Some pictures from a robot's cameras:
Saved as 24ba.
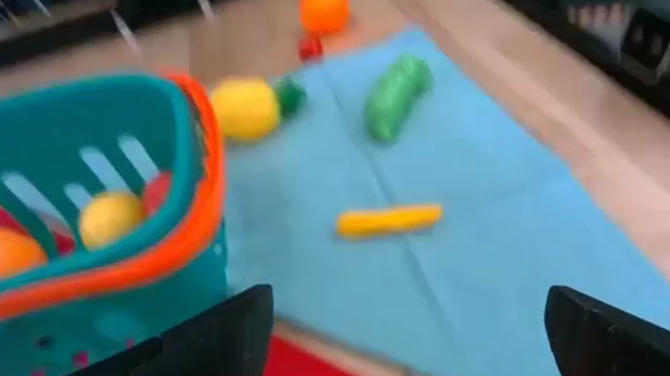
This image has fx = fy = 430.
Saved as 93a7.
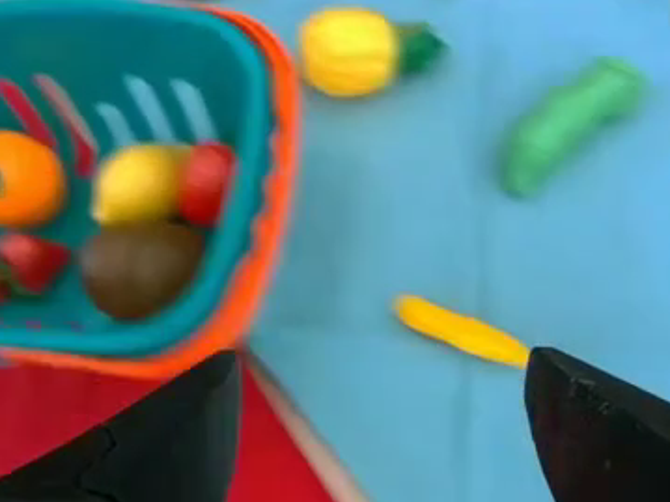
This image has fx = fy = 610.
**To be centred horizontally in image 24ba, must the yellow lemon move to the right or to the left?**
right

